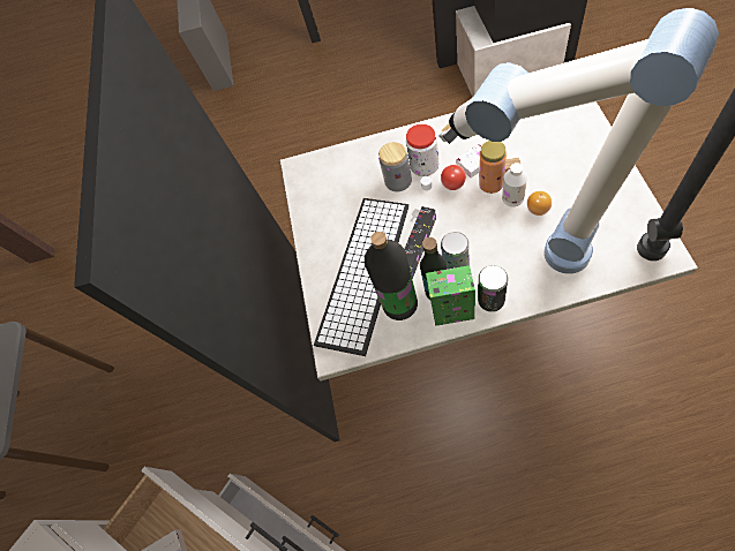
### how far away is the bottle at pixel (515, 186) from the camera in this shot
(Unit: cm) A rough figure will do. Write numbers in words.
One hundred nineteen centimetres

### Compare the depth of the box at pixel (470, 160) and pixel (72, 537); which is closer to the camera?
Pixel (72, 537)

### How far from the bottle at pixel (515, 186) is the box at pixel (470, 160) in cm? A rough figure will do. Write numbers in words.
Nineteen centimetres

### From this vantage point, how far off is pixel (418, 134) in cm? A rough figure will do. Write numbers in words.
One hundred twenty-eight centimetres

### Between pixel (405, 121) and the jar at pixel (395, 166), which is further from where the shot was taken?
Pixel (405, 121)

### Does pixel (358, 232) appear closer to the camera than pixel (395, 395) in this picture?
Yes

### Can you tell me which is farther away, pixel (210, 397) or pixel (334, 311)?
Pixel (210, 397)

